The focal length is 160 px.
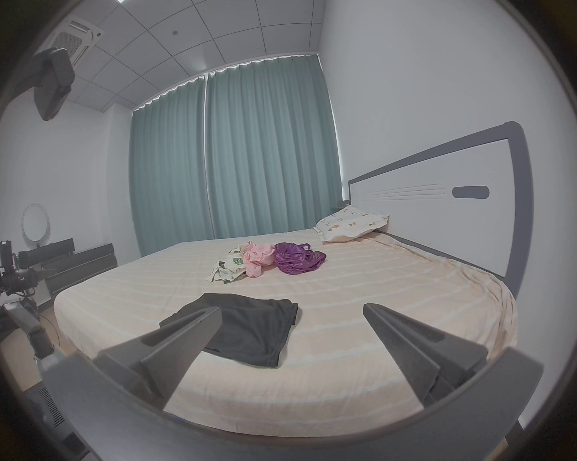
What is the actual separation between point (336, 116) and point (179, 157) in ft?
7.106

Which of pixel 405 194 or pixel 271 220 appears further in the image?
pixel 271 220

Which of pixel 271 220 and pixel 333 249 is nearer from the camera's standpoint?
pixel 333 249

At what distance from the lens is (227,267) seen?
60.1 cm

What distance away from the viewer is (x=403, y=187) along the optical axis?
687 mm

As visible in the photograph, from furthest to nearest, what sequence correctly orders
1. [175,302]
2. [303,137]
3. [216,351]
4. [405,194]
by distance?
[303,137] > [405,194] > [175,302] > [216,351]

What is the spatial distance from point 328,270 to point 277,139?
1.767m

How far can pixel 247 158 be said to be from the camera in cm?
181.4

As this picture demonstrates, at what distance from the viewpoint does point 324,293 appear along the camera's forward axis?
444mm

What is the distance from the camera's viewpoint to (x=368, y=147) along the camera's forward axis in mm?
1020

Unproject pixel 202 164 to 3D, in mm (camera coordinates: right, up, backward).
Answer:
(-1147, 885, -1830)

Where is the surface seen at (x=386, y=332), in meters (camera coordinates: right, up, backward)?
(0.051, -0.053, -0.065)

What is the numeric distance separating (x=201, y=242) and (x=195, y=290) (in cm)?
116.0

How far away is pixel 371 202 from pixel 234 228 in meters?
1.618

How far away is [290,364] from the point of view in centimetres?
22.3

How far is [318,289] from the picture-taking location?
471 millimetres

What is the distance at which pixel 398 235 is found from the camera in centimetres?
78.5

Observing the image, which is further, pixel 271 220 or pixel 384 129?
pixel 271 220

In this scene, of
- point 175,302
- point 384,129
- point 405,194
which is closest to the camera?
point 175,302

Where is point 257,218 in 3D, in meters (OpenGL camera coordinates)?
(-0.386, 0.157, -1.956)

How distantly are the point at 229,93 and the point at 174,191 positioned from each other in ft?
5.190

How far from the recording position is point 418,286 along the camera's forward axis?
0.362m

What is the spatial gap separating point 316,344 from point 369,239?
0.817 meters
